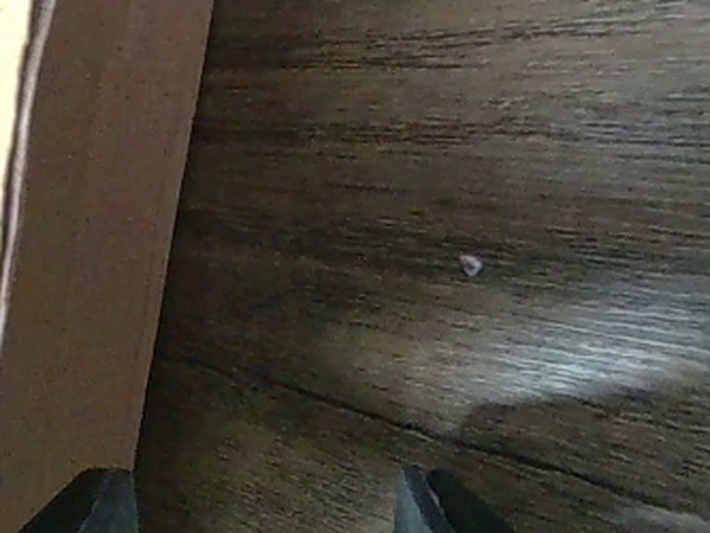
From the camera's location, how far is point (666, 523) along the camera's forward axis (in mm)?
88

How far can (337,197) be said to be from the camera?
0.108m

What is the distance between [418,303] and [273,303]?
0.079 feet

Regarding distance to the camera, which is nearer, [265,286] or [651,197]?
[651,197]

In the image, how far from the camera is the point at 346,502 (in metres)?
0.113

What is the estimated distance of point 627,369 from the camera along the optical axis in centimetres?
8.9

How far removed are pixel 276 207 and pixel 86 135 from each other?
0.100ft

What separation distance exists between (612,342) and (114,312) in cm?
6.3

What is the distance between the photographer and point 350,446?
0.366ft

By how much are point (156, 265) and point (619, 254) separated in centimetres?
6.4

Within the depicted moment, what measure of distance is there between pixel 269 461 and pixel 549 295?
5.0 cm

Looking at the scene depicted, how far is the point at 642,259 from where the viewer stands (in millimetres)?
86

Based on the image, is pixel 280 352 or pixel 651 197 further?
pixel 280 352

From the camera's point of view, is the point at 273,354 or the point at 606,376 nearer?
the point at 606,376

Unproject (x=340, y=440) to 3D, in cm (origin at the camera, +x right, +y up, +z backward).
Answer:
(-0.2, -2.3, -11.3)

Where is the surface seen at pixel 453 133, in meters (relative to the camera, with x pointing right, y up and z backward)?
(0.011, 0.015, -0.097)

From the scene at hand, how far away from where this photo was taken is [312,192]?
0.111m

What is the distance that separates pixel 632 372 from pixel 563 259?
13 millimetres

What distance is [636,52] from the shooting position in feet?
0.275

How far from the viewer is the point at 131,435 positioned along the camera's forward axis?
5.00 inches

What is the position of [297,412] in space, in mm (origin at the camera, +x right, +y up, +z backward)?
(-8, -20, -117)
